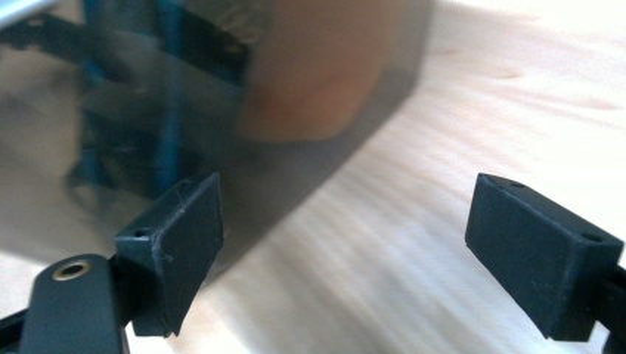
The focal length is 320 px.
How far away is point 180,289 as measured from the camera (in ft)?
0.239

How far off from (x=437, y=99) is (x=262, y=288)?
0.474 feet

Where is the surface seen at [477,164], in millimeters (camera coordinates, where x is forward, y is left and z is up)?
(159, -82, 6)

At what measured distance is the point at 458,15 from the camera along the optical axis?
239 millimetres

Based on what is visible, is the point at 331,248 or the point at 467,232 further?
the point at 331,248

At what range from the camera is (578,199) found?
140mm

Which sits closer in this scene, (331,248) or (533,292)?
(533,292)

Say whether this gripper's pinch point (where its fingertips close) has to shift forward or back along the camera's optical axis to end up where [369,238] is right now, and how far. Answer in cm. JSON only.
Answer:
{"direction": "forward", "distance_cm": 3.4}

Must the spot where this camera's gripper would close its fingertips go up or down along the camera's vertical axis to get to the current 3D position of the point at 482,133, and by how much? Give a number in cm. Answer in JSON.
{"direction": "up", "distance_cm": 3.0}

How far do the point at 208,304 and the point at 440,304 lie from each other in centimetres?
9.7

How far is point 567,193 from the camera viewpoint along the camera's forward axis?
143 millimetres

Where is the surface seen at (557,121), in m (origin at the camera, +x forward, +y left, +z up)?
(0.167, -0.128, 0.029)

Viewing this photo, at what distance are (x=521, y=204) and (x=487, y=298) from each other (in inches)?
2.49

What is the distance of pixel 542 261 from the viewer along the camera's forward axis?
71 mm

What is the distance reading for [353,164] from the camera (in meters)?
0.172

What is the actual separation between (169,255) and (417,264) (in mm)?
103

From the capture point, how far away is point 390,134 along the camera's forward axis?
181 mm

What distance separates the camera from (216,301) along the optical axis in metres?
0.140

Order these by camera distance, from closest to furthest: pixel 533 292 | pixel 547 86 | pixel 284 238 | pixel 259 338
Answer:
pixel 533 292, pixel 259 338, pixel 284 238, pixel 547 86

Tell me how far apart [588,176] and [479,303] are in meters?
0.083

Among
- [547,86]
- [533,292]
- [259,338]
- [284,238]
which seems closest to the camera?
[533,292]

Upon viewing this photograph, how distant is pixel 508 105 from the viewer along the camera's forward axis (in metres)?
0.179

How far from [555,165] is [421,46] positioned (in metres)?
0.118

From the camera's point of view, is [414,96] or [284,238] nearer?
[284,238]

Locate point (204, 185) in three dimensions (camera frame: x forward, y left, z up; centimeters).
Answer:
(8.8, 3.0, -0.2)

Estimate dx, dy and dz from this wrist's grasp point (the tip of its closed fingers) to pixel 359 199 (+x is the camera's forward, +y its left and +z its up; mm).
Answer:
(46, -14, -5)

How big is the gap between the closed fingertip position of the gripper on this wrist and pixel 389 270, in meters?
0.047
